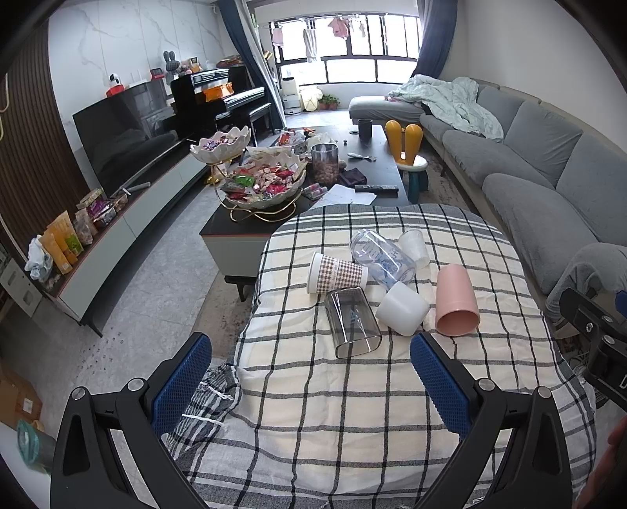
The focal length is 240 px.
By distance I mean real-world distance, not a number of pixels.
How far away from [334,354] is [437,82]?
2859 mm

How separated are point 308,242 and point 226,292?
717 mm

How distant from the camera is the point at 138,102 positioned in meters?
1.23

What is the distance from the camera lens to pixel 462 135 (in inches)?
48.03

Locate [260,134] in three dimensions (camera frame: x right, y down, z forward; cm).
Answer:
(-68.1, -176.3, 284.1)

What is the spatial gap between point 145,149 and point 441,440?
2317 mm

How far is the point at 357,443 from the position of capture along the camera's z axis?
244 millimetres

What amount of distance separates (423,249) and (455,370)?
37.9cm

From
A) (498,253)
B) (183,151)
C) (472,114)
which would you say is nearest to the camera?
(498,253)

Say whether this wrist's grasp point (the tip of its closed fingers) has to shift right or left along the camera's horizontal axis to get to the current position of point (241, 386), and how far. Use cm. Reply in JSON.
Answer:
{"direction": "left", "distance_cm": 10.2}

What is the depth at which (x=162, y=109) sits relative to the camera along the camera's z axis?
1556 millimetres

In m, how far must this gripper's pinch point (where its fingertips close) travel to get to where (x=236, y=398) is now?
0.22

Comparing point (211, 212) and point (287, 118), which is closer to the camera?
point (211, 212)

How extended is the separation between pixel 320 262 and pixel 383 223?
23.3 cm

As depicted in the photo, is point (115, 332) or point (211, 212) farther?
point (211, 212)

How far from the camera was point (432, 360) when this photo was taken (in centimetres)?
8.5

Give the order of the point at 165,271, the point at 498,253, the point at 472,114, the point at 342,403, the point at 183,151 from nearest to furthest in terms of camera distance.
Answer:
the point at 342,403
the point at 498,253
the point at 165,271
the point at 472,114
the point at 183,151

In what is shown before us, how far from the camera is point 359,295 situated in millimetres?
347

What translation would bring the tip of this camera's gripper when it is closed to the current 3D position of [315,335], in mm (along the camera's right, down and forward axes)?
(8, 73, 232)

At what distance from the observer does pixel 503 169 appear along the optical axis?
89.9 centimetres

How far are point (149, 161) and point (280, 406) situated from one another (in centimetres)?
210.5

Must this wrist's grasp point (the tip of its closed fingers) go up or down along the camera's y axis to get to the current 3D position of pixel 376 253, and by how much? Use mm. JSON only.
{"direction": "up", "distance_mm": 55}

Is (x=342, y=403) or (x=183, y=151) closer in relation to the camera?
(x=342, y=403)

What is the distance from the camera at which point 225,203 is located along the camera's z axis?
2.570 feet

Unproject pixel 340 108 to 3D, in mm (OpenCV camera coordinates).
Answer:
(555, -2954, 3795)

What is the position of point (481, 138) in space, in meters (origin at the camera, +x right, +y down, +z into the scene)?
(1.206, -0.900, 1.202)

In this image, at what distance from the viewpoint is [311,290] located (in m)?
0.39
